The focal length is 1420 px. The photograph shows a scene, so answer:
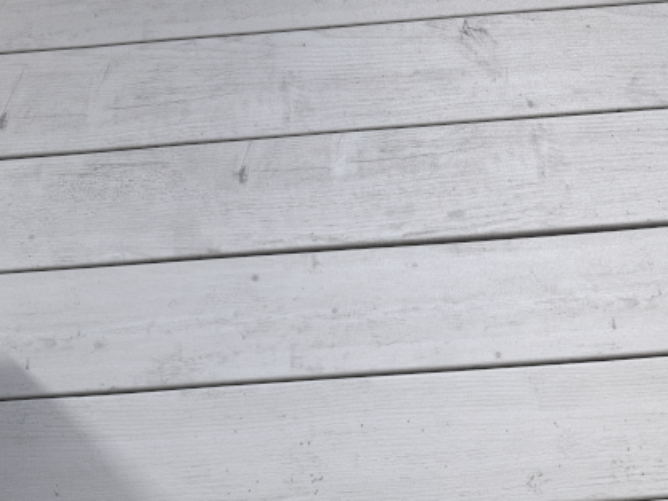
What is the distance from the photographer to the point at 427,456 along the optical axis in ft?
5.05

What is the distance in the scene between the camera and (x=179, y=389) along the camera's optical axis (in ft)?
5.23

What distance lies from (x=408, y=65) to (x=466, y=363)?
443mm

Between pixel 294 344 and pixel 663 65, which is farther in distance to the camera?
pixel 663 65

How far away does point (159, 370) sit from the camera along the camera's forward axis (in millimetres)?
1600

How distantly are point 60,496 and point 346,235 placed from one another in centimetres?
46

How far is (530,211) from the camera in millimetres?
1723

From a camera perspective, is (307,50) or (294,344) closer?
(294,344)

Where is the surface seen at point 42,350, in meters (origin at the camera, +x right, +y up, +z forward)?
(-0.33, -0.11, 1.61)

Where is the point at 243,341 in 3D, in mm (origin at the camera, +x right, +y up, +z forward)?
(-104, -104, 1623)

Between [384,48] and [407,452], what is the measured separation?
1.90ft

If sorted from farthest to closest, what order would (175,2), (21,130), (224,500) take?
1. (175,2)
2. (21,130)
3. (224,500)

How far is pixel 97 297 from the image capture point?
1656 millimetres

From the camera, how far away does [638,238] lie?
1702mm

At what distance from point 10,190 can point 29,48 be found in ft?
0.76

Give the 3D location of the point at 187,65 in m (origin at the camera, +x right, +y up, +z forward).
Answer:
(-0.19, 0.24, 1.86)

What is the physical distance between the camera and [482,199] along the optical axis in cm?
173

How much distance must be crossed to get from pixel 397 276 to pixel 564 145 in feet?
0.92

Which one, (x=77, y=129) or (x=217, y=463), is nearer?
(x=217, y=463)

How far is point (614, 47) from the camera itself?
187 cm

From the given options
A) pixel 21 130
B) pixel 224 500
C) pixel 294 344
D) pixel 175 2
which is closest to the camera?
pixel 224 500

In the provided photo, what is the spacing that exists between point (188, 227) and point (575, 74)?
1.74 ft

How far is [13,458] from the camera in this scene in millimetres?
1537
